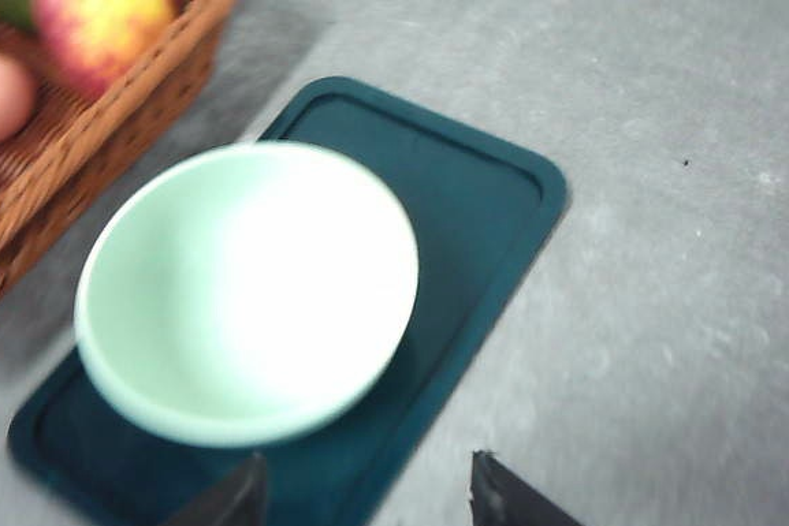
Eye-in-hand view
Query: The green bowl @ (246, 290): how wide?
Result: Around 5.1 inches
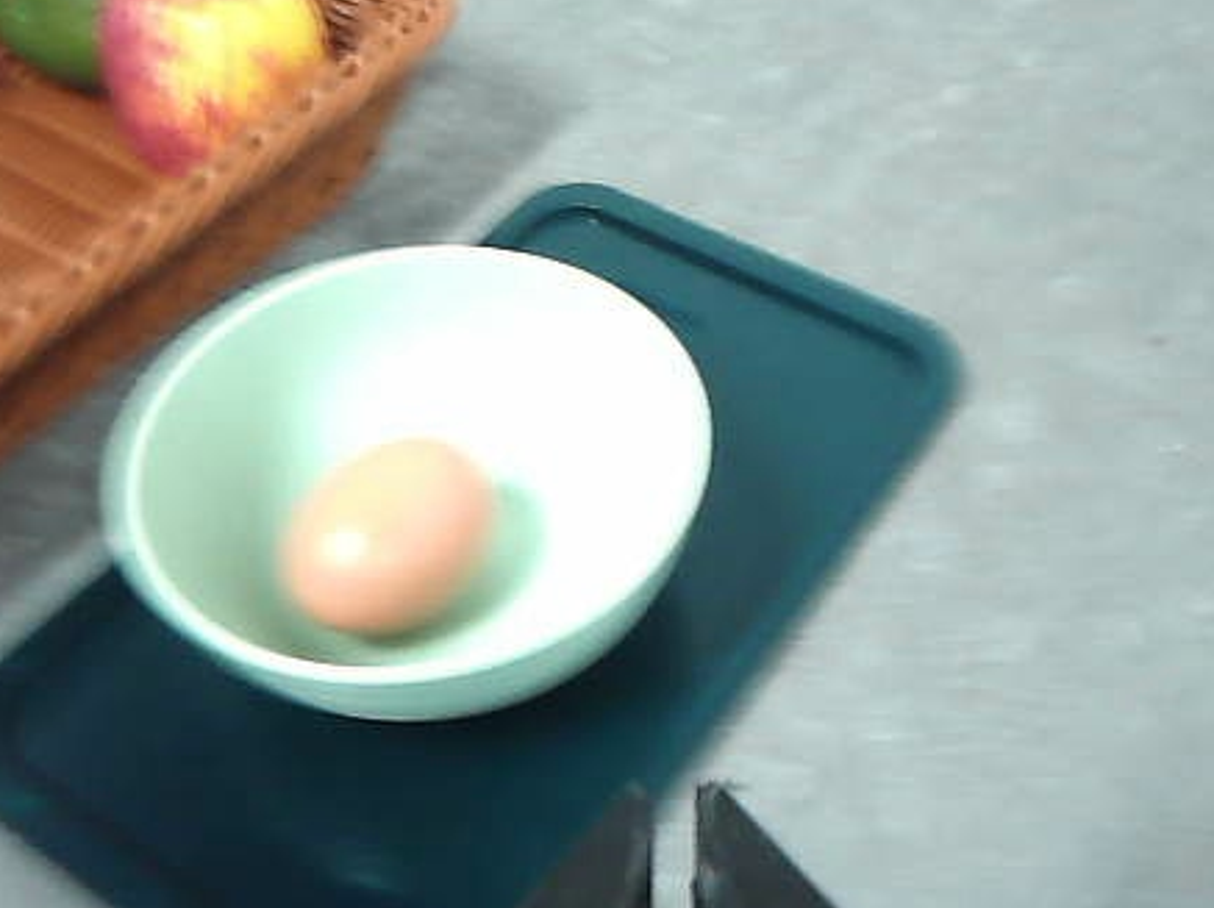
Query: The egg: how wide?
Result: Around 2.1 inches
